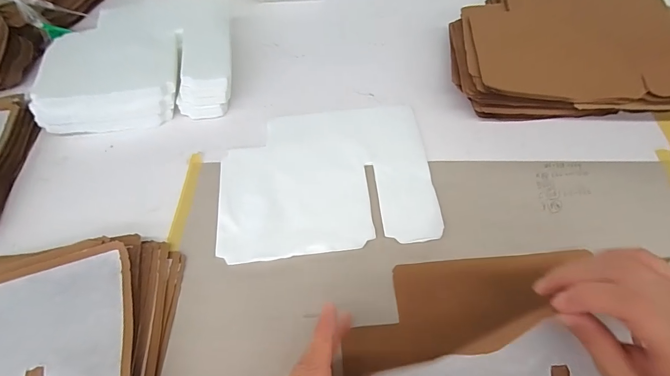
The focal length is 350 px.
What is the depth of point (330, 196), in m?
0.39
